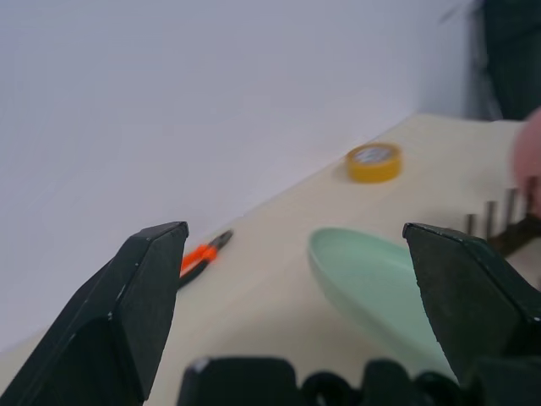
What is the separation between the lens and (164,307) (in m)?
0.08

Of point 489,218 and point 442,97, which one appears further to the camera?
point 442,97

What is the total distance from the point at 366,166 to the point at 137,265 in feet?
1.99

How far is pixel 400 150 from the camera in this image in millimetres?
651

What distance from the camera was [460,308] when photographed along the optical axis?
7.6 centimetres

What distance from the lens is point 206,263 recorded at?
54.0cm

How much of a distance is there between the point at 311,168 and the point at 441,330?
2.109 ft

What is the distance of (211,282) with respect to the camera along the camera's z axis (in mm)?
506

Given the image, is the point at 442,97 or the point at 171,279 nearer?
the point at 171,279

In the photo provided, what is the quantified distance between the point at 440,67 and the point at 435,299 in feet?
3.13

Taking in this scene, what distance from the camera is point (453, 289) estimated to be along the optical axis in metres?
0.08

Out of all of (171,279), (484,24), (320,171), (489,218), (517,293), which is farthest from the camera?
(484,24)

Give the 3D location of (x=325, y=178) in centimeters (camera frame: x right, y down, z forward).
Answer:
(11.3, -5.4, 69.0)

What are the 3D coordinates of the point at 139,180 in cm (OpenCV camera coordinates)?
(-20.9, -3.9, 52.5)

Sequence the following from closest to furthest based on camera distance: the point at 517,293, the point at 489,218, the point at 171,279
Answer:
1. the point at 517,293
2. the point at 171,279
3. the point at 489,218

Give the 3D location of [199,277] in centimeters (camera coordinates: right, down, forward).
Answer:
(-11.4, 11.5, 52.4)

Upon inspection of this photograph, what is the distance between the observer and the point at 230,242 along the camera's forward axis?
0.58m

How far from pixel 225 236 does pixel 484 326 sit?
0.53 m

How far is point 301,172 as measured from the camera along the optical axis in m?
0.70

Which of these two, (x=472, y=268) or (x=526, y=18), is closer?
(x=472, y=268)

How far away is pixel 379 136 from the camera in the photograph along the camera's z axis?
0.80 m

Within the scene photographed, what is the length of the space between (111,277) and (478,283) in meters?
0.08

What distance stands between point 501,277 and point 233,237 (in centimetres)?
54.0
